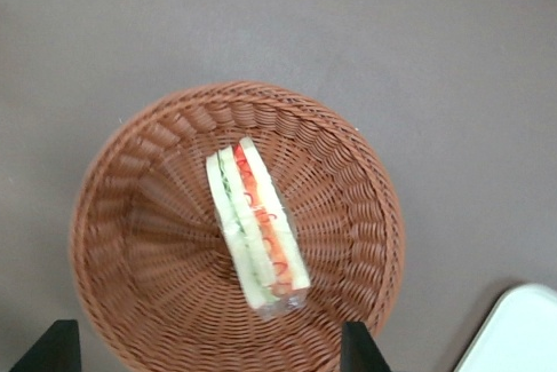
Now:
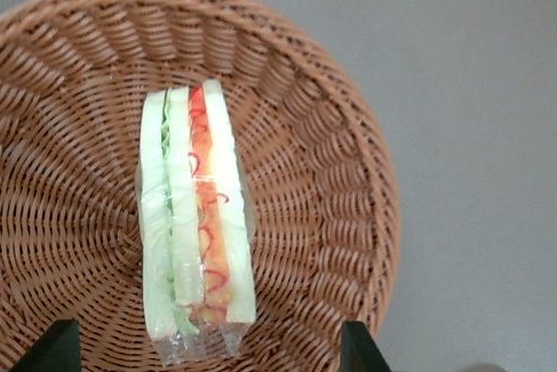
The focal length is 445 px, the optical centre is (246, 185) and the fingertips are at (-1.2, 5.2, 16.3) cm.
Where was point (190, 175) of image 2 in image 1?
[249, 208]
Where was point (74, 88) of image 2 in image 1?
[158, 166]
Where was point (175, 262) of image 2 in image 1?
[255, 263]
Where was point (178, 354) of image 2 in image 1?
[271, 313]
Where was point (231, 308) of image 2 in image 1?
[294, 281]
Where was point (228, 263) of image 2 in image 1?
[286, 256]
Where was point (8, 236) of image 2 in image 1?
[142, 272]
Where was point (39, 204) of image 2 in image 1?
[156, 246]
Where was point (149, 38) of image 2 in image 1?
[197, 122]
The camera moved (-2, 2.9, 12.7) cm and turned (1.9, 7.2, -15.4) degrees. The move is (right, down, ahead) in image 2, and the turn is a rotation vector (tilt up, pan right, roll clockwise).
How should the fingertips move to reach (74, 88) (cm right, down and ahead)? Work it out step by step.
Same point in image 1: (158, 166)
Lens distortion: small
Without the rotation = (158, 166) rotated by (-1.9, -7.2, 15.4) degrees = (106, 149)
Disparity in y = 149 − 88 = 61 px
Pixels from centre = 149 − 185 = -36 px
Depth = (focal length × move down − pixels from centre × move ahead) / disparity = (445 × 2.9 − (-36) × 12.7) / 61 = (1290.5 − (-457.2)) / 61 = 1747.7 / 61 = 28.7 cm
Right of the camera = (x − centre x) × depth / focal length = (74 − 246) × 28.7 / 445 = -11.1 cm
Down from the camera = (y − centre y) × depth / focal length = (88 − 185) × 28.7 / 445 = -6.3 cm
Offset = (right, down, depth) − fingertips = (-11.1, -6.3, 28.7) − (-1.2, 5.2, 16.3) = (-9.9, -11.5, 12.4) cm
Would the fingertips close on that exact spot? no
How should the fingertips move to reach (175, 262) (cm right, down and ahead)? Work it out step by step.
Same point in image 1: (255, 263)
Lens distortion: small
Without the rotation = (255, 263) rotated by (-1.9, -7.2, 15.4) degrees = (176, 271)
Disparity in y = 271 − 262 = 9 px, too small to triangulate
Depth ≈ 19.6 cm
Right of the camera = (x − centre x) × depth / focal length = (175 − 246) × 19.6 / 445 = -3.1 cm
Down from the camera = (y − centre y) × depth / focal length = (262 − 185) × 19.6 / 445 = 3.4 cm
Offset = (right, down, depth) − fingertips = (-3.1, 3.4, 19.6) − (-1.2, 5.2, 16.3) = (-1.9, -1.8, 3.3) cm
Would the fingertips close on that exact spot? no
